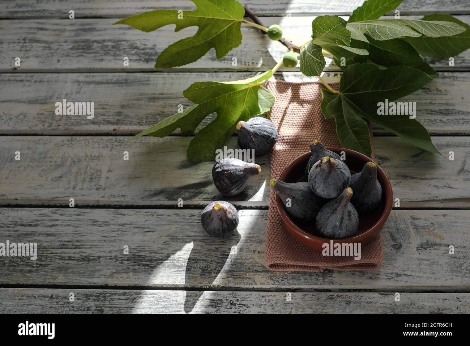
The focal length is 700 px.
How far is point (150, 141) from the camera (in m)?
0.98
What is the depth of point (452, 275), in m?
0.84
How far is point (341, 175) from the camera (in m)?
0.79
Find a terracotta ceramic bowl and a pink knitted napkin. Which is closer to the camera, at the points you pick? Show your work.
Terracotta ceramic bowl: pixel (365, 222), depth ≈ 82.2 cm
Pink knitted napkin: pixel (287, 147), depth ≈ 94.0 cm
Depths: 82.2 < 94.0
Answer: terracotta ceramic bowl
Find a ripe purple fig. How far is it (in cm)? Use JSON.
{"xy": [298, 199], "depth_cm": 80.7}
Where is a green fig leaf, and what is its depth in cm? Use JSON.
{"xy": [225, 109], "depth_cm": 92.1}
